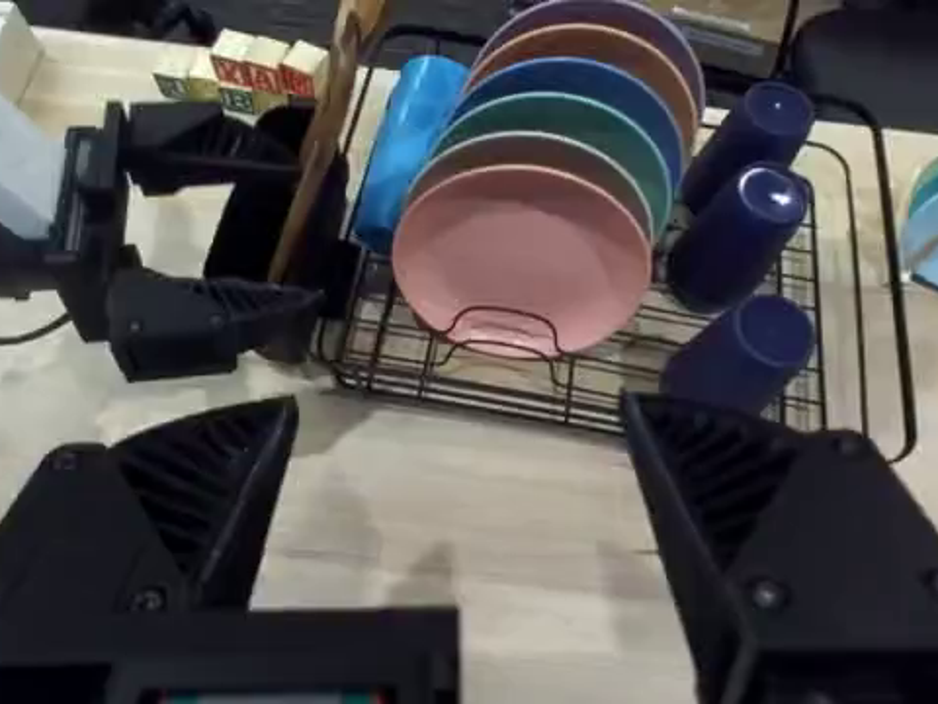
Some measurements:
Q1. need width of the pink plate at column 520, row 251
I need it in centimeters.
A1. Roughly 17.3 centimeters.

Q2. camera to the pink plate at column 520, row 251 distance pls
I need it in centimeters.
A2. Depth: 49.4 centimeters.

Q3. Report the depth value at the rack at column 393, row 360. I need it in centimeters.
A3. Looks like 55.2 centimeters.

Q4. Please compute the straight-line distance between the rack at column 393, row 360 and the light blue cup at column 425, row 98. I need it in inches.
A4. About 8.0 inches.

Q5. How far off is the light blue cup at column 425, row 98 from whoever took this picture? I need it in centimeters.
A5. Looks like 54.8 centimeters.

